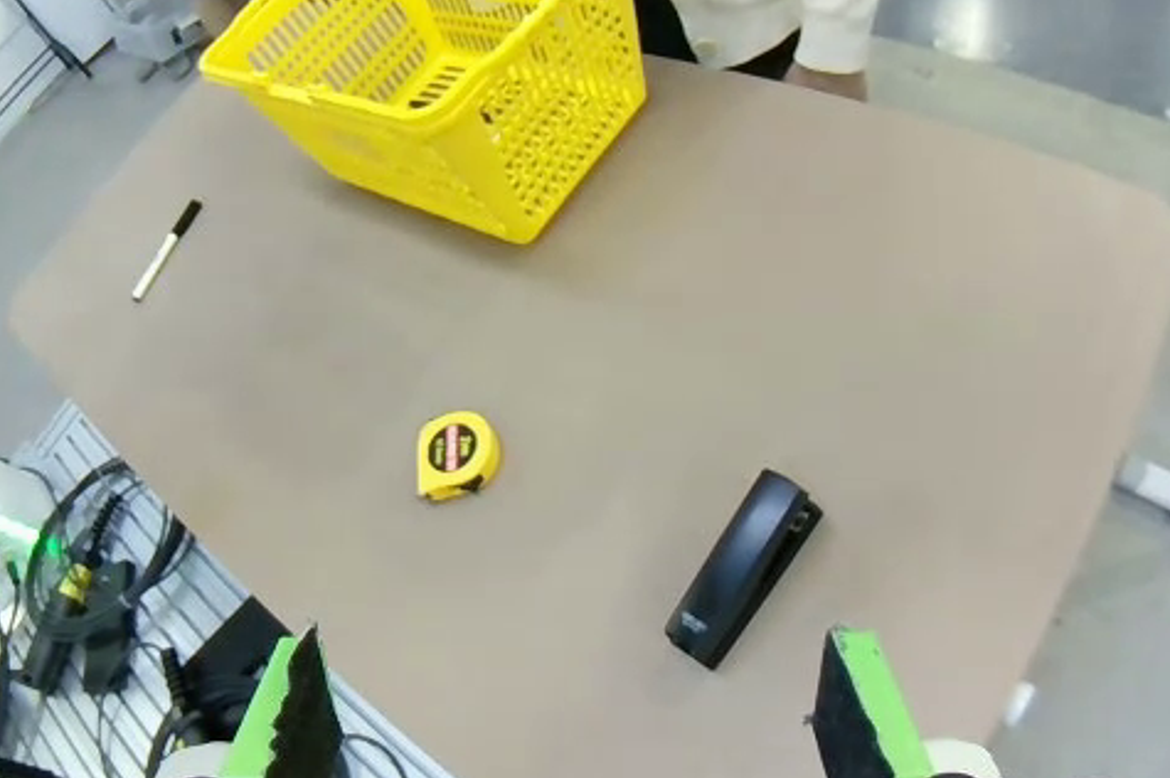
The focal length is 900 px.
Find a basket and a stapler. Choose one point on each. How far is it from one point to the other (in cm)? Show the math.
Basket: pixel (516, 131), depth: about 63.5 cm
Stapler: pixel (742, 567), depth: about 48.7 cm
Gap in the image plane: about 31.5 cm
Depth gap = 63.5 - 48.7 = 14.8 cm
Straight-line distance = sqrt(gap in the image plane^2 + depth gap^2) = sqrt(31.5^2 + 14.8^2) = 34.8 cm
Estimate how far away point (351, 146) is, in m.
0.726
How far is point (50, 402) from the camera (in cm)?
242.7
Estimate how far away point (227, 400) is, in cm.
77.3
